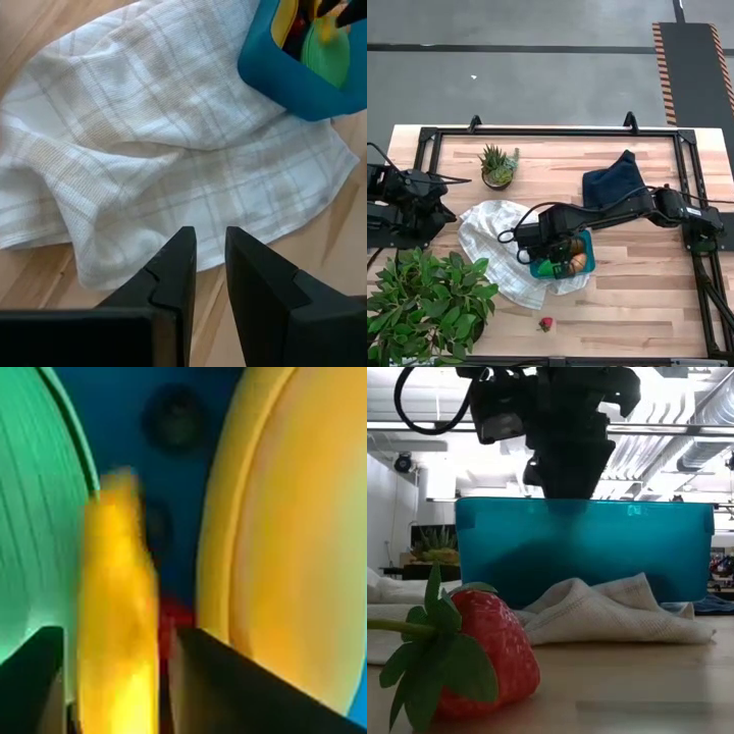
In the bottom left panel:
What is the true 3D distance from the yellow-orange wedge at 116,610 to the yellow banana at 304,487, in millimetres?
About 46 mm apart.
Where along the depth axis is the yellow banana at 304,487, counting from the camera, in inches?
About 4.9 in.
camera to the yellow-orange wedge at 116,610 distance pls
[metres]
Roughly 0.103 m.
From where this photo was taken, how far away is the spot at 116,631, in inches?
About 4.0 in from the camera.
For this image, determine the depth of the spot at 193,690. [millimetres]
92 mm.
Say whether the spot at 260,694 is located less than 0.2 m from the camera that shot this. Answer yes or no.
Yes.
